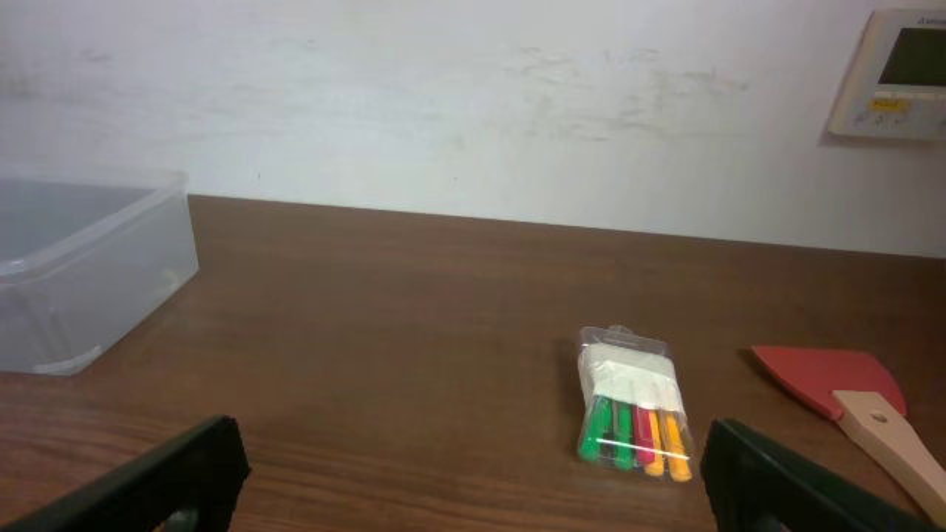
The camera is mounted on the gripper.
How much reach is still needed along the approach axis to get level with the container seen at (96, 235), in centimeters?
24.0
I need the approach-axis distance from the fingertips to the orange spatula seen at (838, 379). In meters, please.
0.222
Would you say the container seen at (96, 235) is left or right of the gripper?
left
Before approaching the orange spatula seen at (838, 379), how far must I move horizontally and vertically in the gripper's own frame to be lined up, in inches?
right: 11.0; down: 6.2
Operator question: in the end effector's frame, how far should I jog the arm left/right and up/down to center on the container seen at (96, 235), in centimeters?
left: 26.4; down: 5.0
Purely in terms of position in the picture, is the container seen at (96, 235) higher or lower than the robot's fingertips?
higher
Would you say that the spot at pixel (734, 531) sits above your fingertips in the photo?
no
